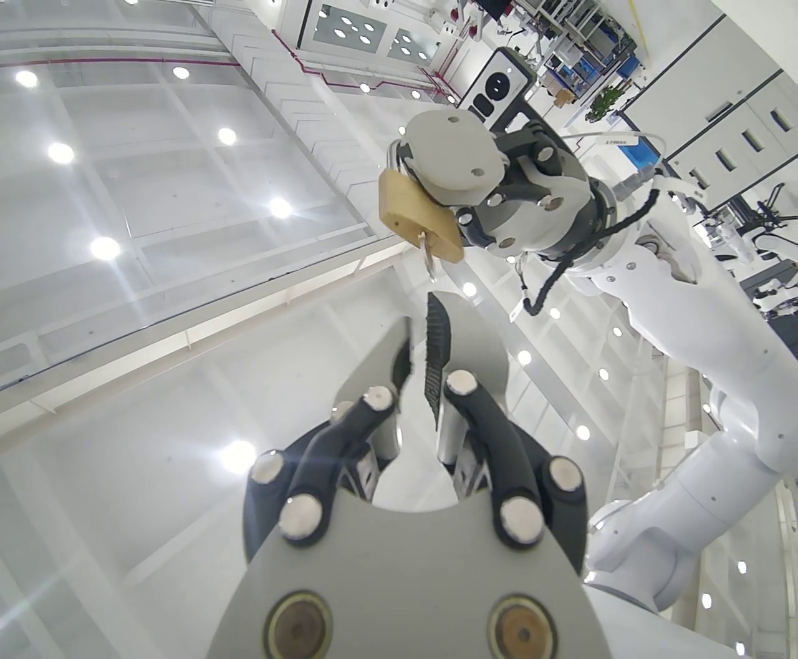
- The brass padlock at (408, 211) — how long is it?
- 5.2 centimetres
